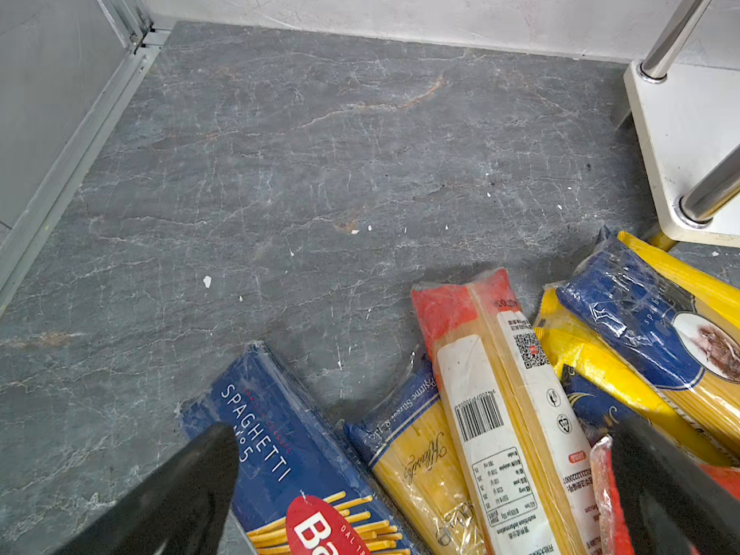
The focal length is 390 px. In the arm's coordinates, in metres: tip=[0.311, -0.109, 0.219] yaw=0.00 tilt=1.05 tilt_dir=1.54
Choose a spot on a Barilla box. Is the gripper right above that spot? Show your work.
Barilla box: pixel (294, 496)
Where the gripper would land: (407, 479)
Gap right in the picture ≈ -0.066 m
Gap up in the picture ≈ -0.008 m
Picture right, in the arm's axes = (cos(yaw), sin(yaw)) = (cos(0.00), sin(0.00)) = (1.000, 0.000)
Picture up, in the arm's axes = (-sin(yaw), cos(yaw)) = (0.000, 1.000)
Move = gap right × picture right + gap up × picture up = -0.066 × (1.000, 0.000) + (-0.008) × (0.000, 1.000) = (-0.066, -0.008) m
Target = tip + move = (0.311, -0.109) + (-0.066, -0.008) = (0.245, -0.117) m
Distance to move = √((-0.066)² + (-0.008)²) = 0.066 m
Lined up (within 0.02 m)? 0.066 ≥ 0.02, so no
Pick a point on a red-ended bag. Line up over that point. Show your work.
Red-ended bag: pixel (502, 407)
Where the gripper would land: (407, 479)
Gap right in the picture ≈ 0.058 m
Gap up in the picture ≈ 0.035 m
Picture right, in the arm's axes = (cos(yaw), sin(yaw)) = (cos(0.00), sin(0.00)) = (1.000, 0.000)
Picture up, in the arm's axes = (-sin(yaw), cos(yaw)) = (0.000, 1.000)
Move = gap right × picture right + gap up × picture up = 0.058 × (1.000, 0.000) + 0.035 × (0.000, 1.000) = (0.058, 0.035) m
Target = tip + move = (0.311, -0.109) + (0.058, 0.035) = (0.369, -0.074) m
Distance to move = √(0.058² + 0.035²) = 0.068 m
Lined up already (within 0.02 m)? 0.068 ≥ 0.02, so no
